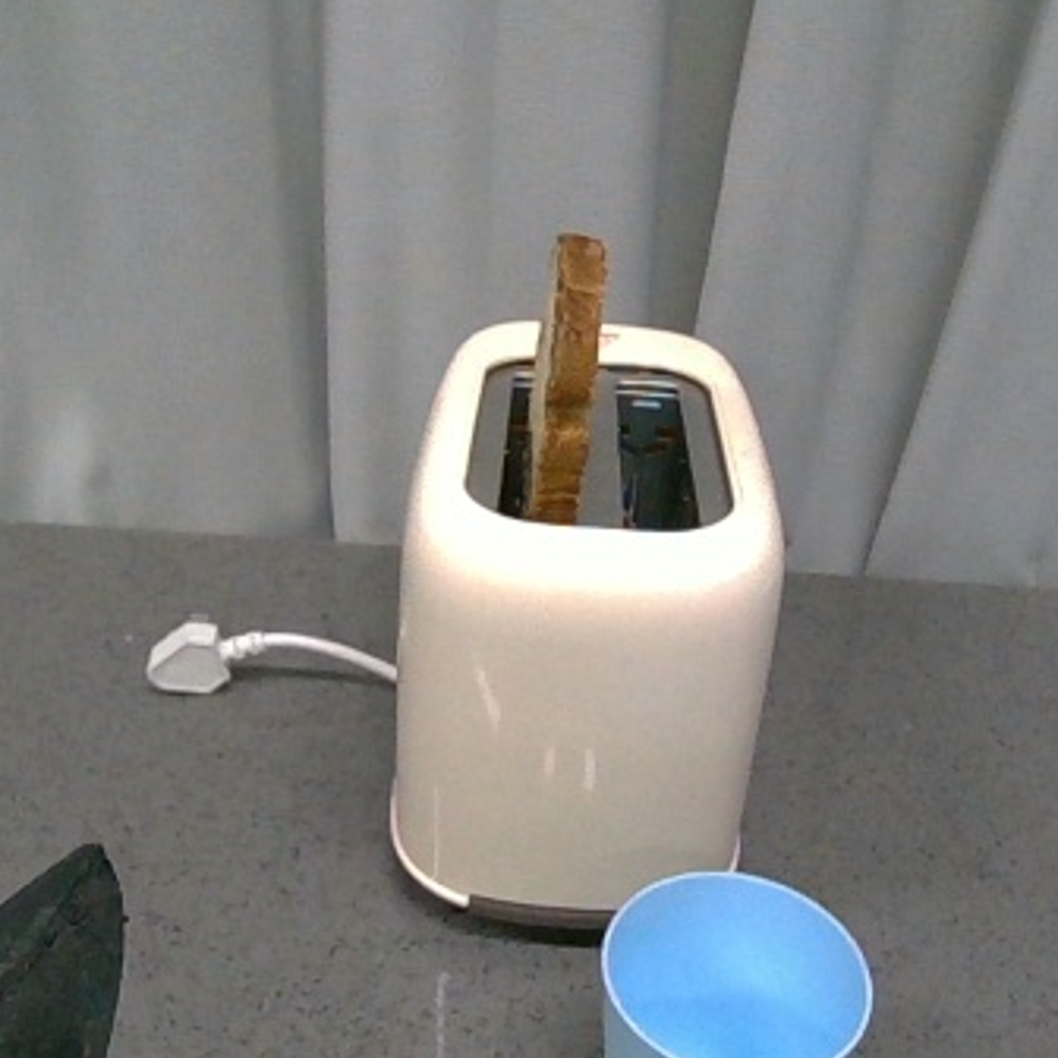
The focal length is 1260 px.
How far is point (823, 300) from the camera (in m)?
0.635
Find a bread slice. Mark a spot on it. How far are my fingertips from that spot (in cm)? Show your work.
Where the fingertips would meet: pixel (648, 892), depth ≈ 10.2 cm
Bread slice: pixel (571, 376), depth ≈ 38.8 cm
Forward = object depth - fingertip depth = 38.8 - 10.2 = 28.6 cm
Right of the fingertips ≈ 0.5 cm
Down from the fingertips ≈ -10.7 cm
Distance = √(forward² + right² + down²) = √(28.6² + 0.5² + (-10.7)²) = 30.5 cm
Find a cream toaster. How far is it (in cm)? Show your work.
Position in the image: (587, 650)
Edges: (402, 615), (773, 636)
Size in the image = √((773 - 402)² + (636 - 615)²) = 372 px
Actual size ≈ 12.4 cm
Depth = focal length × actual size / size in the image = 1260 × 12.4 / 372 = 42.0 cm
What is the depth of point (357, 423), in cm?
69.3
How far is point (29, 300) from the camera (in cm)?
67.5
